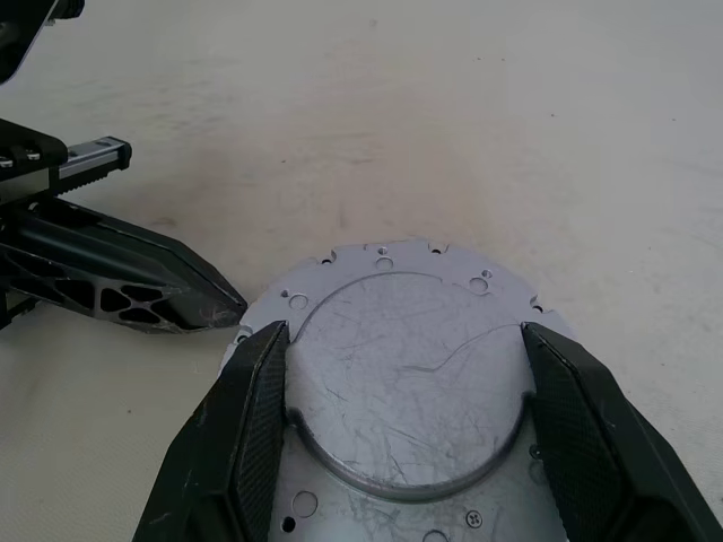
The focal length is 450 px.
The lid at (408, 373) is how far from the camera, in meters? 0.095 meters.
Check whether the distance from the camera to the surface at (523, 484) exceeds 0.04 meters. Yep.
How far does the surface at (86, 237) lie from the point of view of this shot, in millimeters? 123 millimeters.
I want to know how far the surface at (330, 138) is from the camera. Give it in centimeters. 21.1 centimeters.
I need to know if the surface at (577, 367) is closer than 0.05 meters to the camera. Nope.
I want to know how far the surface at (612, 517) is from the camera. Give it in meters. 0.064 meters.
